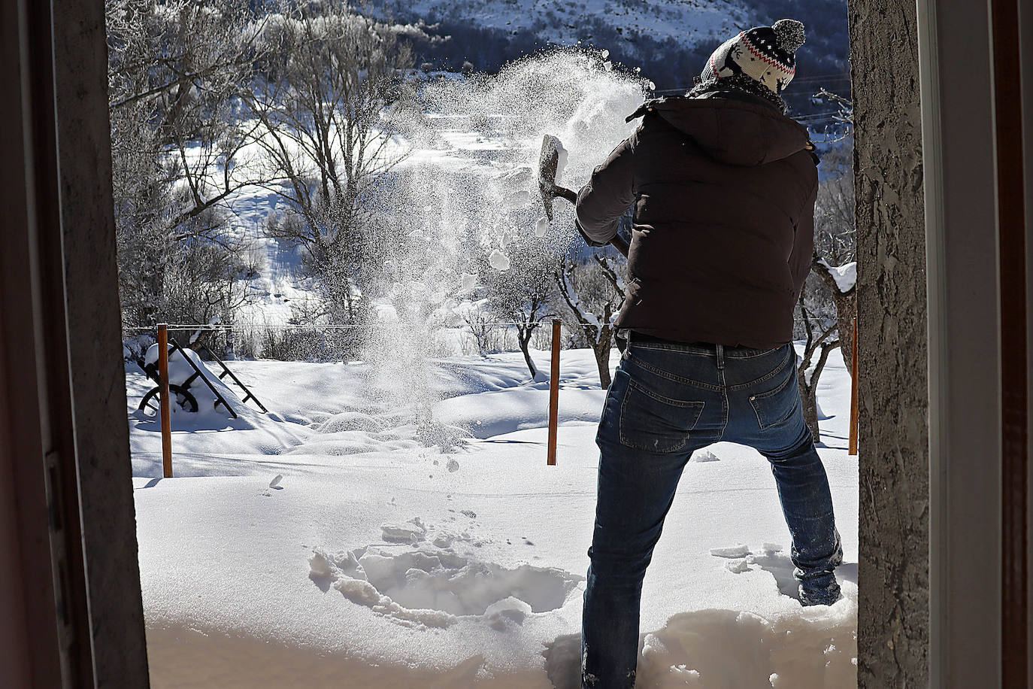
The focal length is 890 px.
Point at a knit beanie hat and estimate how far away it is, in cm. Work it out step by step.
Position in the image: (757, 58)
Endpoints: (699, 80), (803, 40)
Apparent span = √((803 − 699)² + (80 − 40)²) = 111 px
Actual span ≈ 30.1 cm
Distance from the camera = focal length × actual span / apparent span = 890 × 30.1 / 111 = 241.3 cm
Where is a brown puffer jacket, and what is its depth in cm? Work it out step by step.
Position in the image: (709, 220)
Endpoints: (698, 98), (721, 342)
Apparent span = √((721 − 698)² + (342 − 98)²) = 245 px
Actual span ≈ 64.0 cm
Distance from the camera = focal length × actual span / apparent span = 890 × 64.0 / 245 = 232.5 cm
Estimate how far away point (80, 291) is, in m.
1.607
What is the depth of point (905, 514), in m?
1.816
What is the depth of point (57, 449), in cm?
150.6
